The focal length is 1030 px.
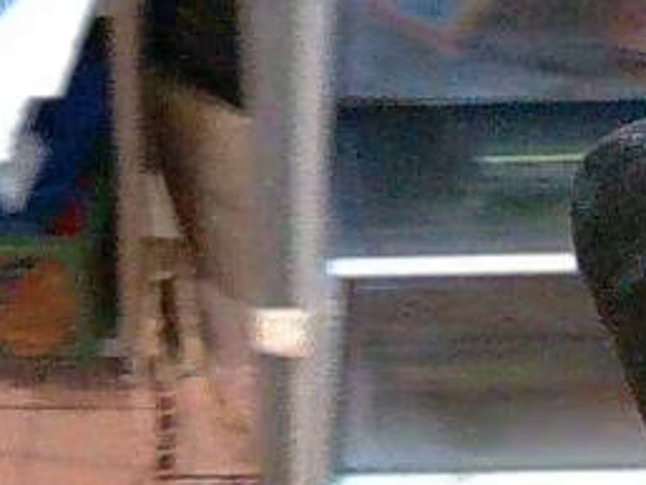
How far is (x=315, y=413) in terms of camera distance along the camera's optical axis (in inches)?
26.94

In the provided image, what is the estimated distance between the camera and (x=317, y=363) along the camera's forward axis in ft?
2.081

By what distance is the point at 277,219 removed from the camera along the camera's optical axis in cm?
53.3

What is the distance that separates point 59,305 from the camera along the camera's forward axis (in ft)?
2.800

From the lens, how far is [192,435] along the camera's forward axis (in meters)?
0.905

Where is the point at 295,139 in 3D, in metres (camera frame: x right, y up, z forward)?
(-0.014, 0.049, 0.487)

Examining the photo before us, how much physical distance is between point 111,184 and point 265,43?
1.289 feet

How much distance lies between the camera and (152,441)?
92.9cm

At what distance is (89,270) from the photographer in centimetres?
82.8

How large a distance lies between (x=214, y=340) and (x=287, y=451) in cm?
25.1

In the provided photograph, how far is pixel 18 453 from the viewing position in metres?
0.922

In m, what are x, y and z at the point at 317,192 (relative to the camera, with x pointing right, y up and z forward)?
(-0.004, 0.026, 0.518)

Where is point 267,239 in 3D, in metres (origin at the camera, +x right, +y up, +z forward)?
(-0.031, 0.002, 0.547)

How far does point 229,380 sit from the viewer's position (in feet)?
3.048

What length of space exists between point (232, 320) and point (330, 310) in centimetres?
36.9
